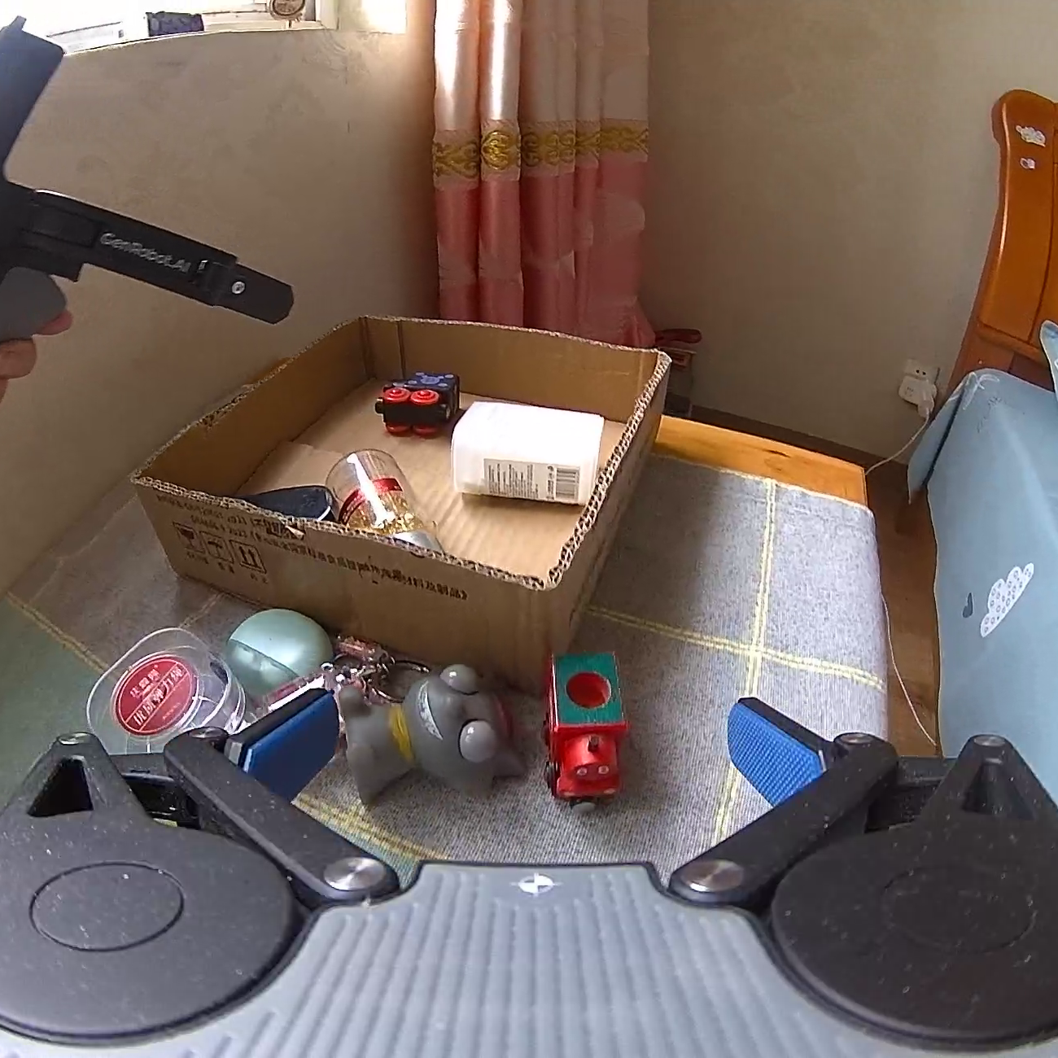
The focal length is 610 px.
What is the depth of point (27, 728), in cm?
25.2
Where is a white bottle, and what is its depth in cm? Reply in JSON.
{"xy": [508, 449], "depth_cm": 34.0}
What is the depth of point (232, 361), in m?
0.518
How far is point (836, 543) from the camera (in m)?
0.370
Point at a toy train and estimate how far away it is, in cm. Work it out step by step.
Position in the image: (585, 729)
Edge pixels: (543, 734), (626, 730)
Size in pixels = sqrt((626 - 543)^2 + (734 - 730)^2) = 83 px
Actual size: about 3.2 cm
Distance from the camera = focal length * actual size / size in pixels = 610 * 3.2 / 83 = 23.5 cm
